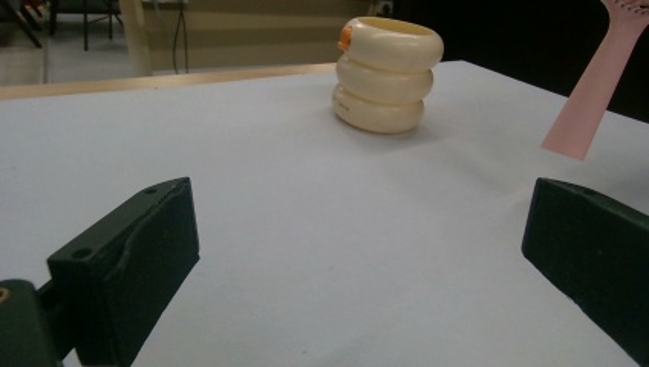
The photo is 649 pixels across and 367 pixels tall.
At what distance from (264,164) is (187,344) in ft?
0.52

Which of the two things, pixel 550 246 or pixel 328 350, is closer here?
pixel 550 246

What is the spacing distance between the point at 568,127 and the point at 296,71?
1.348 feet

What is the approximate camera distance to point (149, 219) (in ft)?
0.23

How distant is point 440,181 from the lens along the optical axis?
29.3 centimetres

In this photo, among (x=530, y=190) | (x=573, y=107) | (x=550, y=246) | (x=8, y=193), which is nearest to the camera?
(x=550, y=246)

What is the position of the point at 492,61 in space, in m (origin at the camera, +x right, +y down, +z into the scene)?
(0.420, -0.307, 0.829)

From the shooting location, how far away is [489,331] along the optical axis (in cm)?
17.5

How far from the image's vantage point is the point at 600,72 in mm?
239

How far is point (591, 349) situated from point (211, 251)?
21.3 cm

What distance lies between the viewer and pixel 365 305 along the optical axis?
179 millimetres

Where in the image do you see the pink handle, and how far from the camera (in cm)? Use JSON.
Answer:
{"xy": [593, 84], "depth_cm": 24.1}

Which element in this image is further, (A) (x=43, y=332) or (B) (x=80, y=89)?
(B) (x=80, y=89)

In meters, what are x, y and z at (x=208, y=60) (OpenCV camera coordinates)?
(-0.521, -0.557, 1.491)

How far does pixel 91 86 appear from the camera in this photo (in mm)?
404

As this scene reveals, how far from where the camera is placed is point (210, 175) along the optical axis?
0.844ft

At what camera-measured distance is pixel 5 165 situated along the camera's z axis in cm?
23.5

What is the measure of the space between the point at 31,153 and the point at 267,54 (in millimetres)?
1485

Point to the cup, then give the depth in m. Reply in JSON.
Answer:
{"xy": [388, 74], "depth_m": 0.316}
